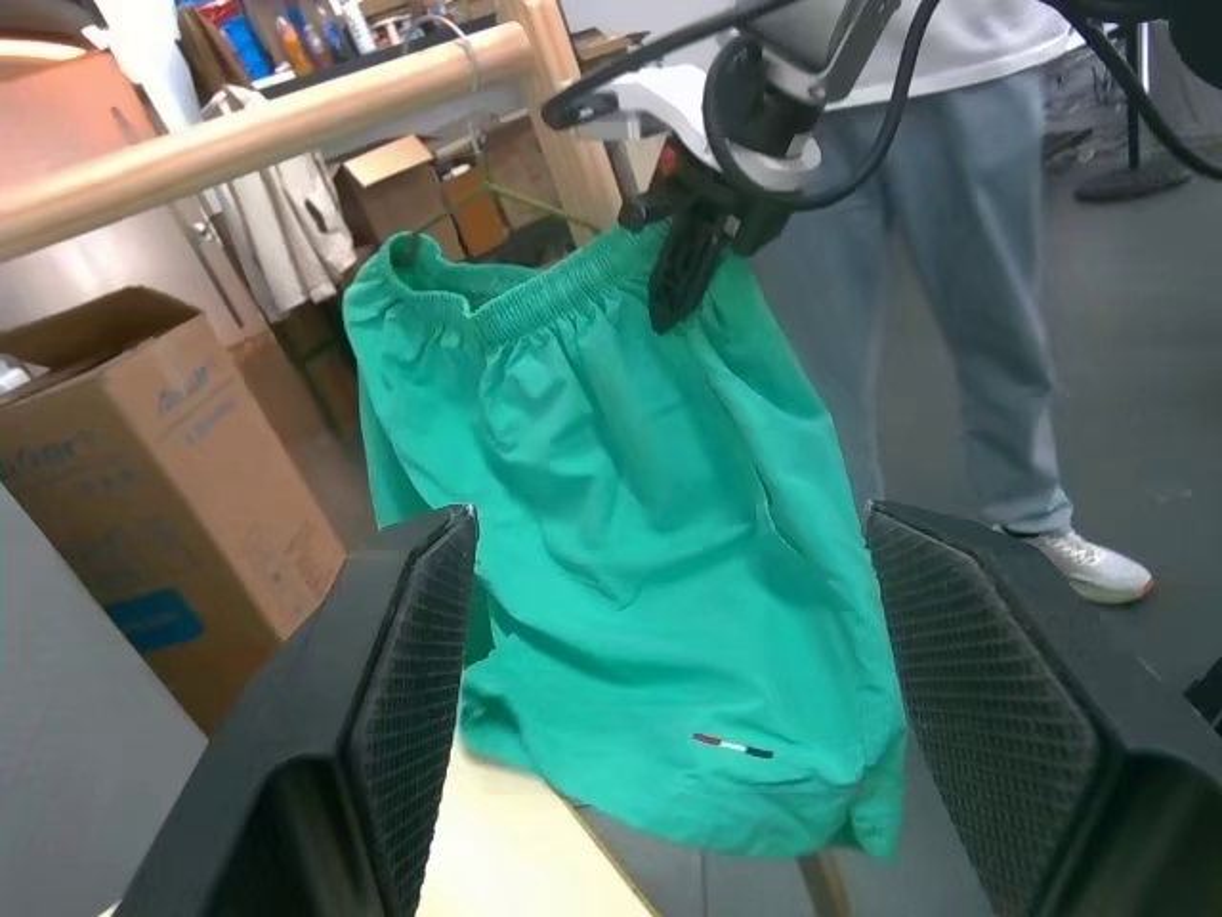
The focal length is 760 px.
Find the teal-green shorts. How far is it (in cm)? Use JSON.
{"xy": [650, 556], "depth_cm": 43.5}
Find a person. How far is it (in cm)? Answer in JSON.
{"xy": [957, 249], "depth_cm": 104.1}
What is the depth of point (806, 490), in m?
0.395
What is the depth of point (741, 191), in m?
0.323
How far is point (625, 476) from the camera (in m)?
0.445
